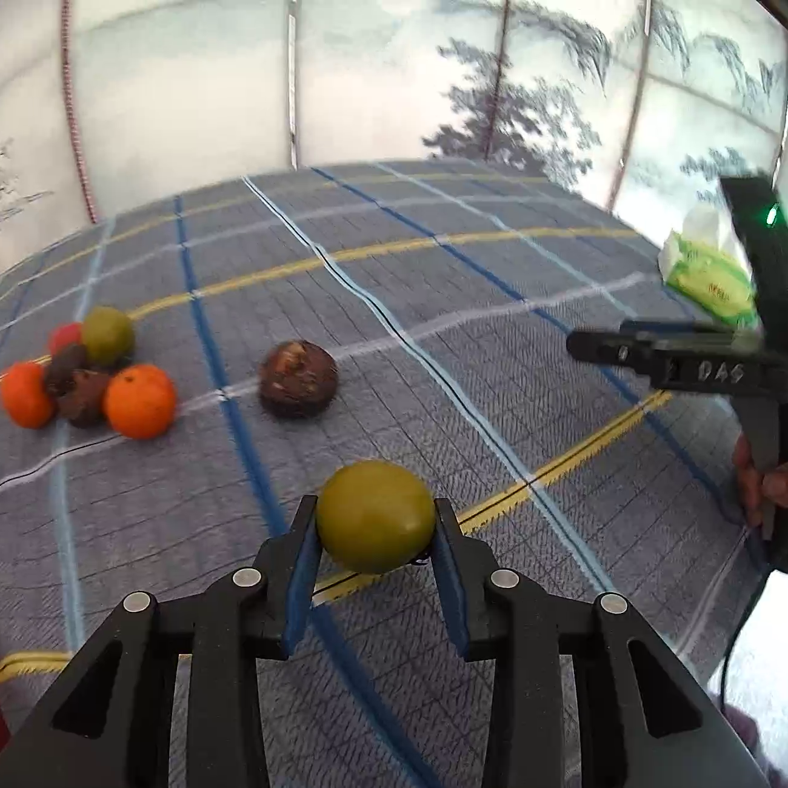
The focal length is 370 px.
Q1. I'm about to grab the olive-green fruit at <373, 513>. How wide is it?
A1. Roughly 34 mm

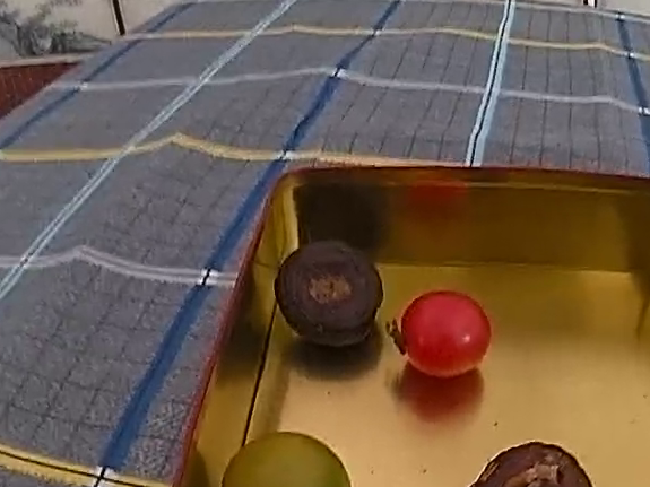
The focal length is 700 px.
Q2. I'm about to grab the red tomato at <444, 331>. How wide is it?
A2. Roughly 31 mm

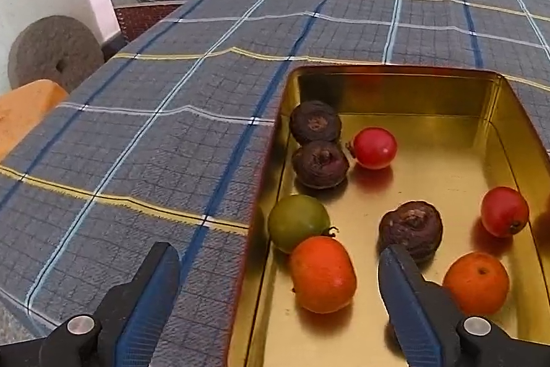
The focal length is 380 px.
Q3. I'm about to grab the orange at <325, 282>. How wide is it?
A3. Roughly 31 mm

